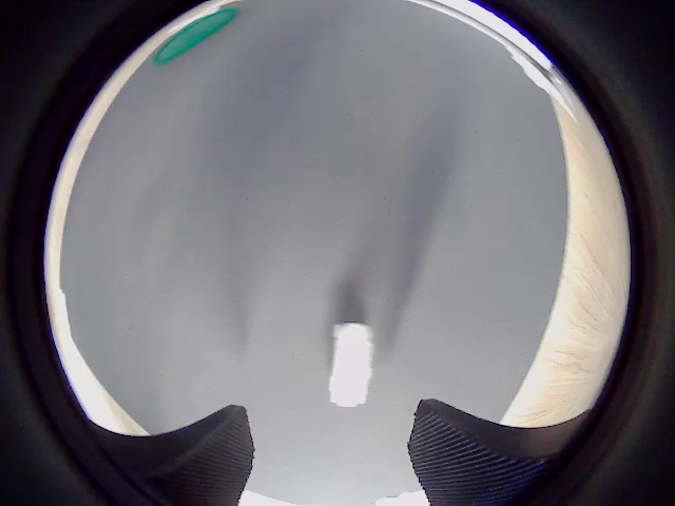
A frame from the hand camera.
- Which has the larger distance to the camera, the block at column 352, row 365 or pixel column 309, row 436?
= pixel column 309, row 436
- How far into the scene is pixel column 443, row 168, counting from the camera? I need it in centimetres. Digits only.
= 11.2
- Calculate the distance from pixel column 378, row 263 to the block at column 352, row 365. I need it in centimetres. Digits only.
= 4.1
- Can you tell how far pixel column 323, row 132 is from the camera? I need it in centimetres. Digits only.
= 11.2
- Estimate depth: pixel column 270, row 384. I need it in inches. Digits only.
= 4.4
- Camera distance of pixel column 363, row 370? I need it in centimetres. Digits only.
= 8.9
